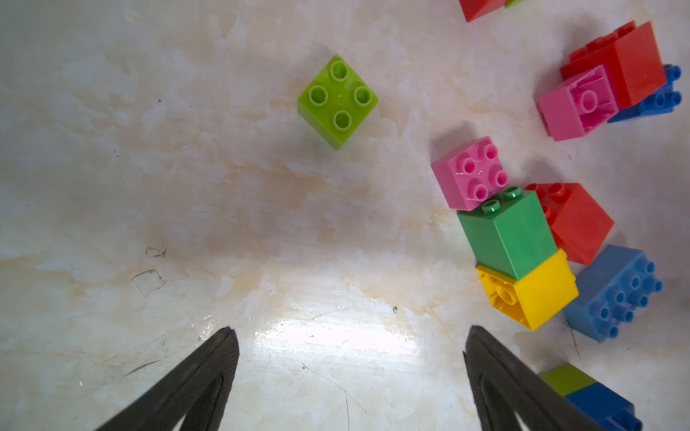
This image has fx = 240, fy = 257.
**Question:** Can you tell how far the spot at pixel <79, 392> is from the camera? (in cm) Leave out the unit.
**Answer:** 12

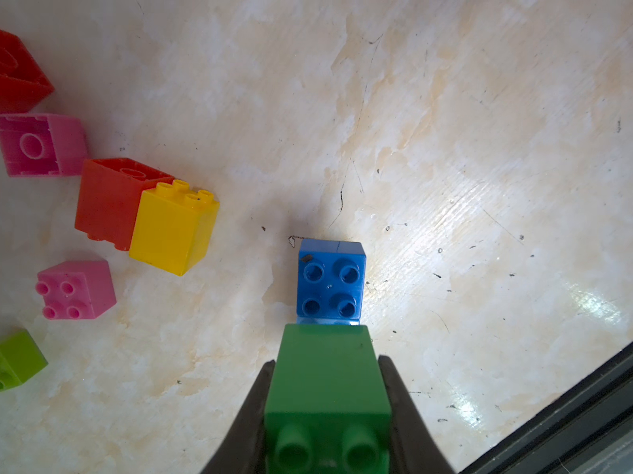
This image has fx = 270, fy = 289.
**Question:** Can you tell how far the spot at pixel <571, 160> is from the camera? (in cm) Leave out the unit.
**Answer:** 16

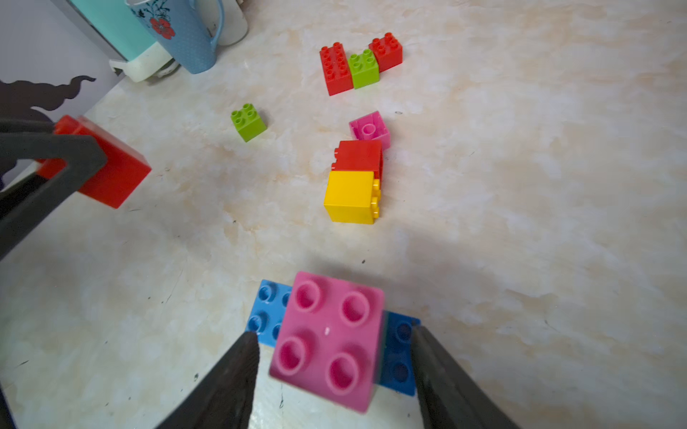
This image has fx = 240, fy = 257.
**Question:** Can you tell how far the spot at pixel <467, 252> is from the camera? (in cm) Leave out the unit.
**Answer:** 19

